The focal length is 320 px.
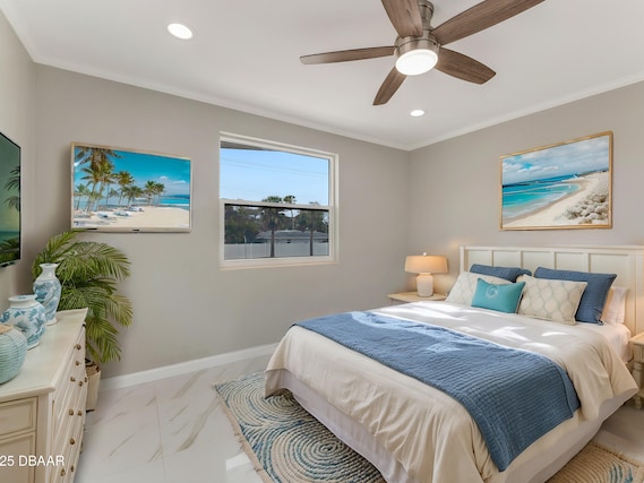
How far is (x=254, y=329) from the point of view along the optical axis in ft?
11.2

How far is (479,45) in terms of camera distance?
7.16 feet

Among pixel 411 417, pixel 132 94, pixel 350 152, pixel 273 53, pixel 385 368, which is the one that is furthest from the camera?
pixel 350 152

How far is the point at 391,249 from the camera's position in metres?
4.46

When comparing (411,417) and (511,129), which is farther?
(511,129)

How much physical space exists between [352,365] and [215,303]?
1.85m

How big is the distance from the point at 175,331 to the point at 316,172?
2311 millimetres

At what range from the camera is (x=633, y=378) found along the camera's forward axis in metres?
2.13

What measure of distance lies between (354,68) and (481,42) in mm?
909

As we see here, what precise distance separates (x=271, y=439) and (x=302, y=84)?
8.95 feet

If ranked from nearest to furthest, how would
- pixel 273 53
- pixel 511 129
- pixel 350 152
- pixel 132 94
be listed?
pixel 273 53 < pixel 132 94 < pixel 511 129 < pixel 350 152

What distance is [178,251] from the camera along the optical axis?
2999 millimetres

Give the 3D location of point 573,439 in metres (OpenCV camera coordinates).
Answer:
(1.36, 1.07, 1.68)

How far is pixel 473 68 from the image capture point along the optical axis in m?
1.96

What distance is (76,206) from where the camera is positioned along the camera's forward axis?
2.56 m

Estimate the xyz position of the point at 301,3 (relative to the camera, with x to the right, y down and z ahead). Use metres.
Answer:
(-0.11, -1.38, 1.86)

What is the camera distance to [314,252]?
3.94 meters

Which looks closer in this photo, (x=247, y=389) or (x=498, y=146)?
(x=247, y=389)

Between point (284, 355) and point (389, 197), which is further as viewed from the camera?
point (389, 197)

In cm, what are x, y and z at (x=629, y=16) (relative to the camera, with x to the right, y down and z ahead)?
(186, -136, 186)

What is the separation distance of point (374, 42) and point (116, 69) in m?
2.06

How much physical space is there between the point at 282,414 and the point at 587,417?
1.85m

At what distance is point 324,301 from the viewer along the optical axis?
3.89 meters
